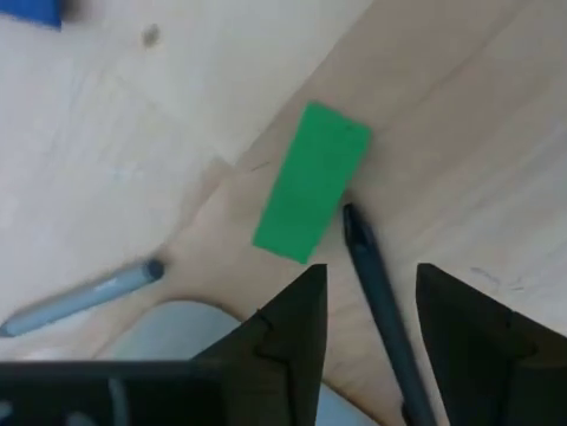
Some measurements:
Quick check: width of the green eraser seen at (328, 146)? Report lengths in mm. 19 mm
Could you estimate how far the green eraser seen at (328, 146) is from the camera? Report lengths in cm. 10.7 cm
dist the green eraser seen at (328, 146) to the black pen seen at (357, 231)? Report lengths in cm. 2.9 cm
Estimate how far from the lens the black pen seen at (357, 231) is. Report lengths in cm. 12.1 cm
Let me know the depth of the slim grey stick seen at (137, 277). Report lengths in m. 0.134 m
